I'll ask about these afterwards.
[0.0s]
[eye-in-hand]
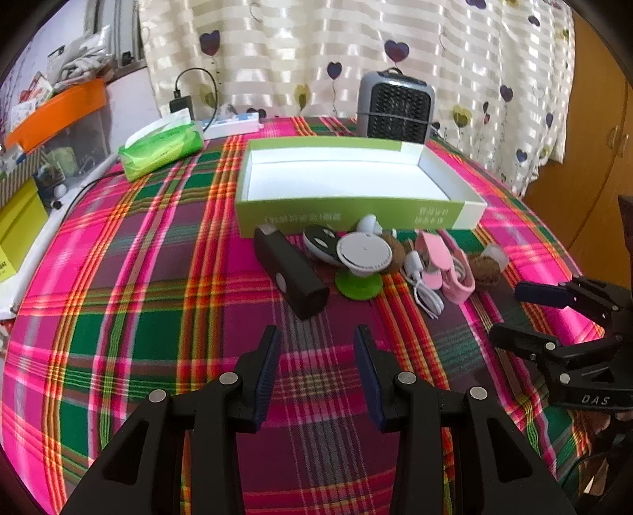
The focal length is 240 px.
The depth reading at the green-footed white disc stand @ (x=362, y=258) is 5.5 inches.
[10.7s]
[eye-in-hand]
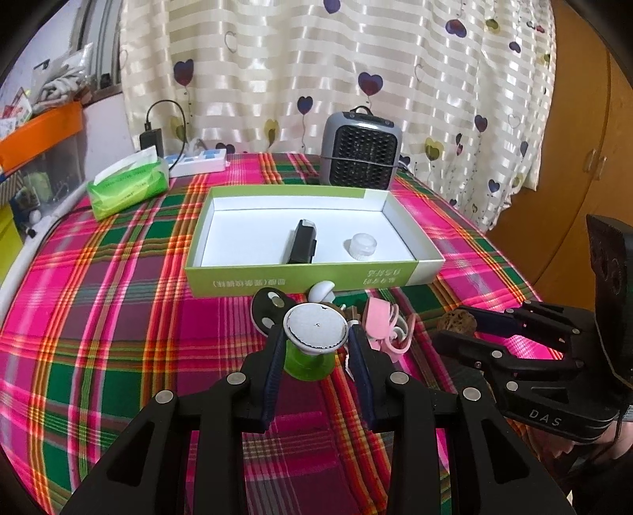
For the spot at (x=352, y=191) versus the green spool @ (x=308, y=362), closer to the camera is the green spool @ (x=308, y=362).
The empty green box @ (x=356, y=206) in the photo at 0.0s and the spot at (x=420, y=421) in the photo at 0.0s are 6.3 inches apart.
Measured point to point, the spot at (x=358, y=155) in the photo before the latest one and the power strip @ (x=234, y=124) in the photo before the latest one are 9.7 inches apart.
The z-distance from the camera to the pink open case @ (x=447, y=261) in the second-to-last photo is 6.2 inches.
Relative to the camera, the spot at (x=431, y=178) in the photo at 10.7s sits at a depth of 26.5 inches.
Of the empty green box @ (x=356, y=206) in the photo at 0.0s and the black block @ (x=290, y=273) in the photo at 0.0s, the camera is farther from the empty green box.
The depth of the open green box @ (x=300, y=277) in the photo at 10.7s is 7.7 inches.
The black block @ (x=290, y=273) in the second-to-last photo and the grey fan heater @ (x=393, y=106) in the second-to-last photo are 12.0 inches apart.
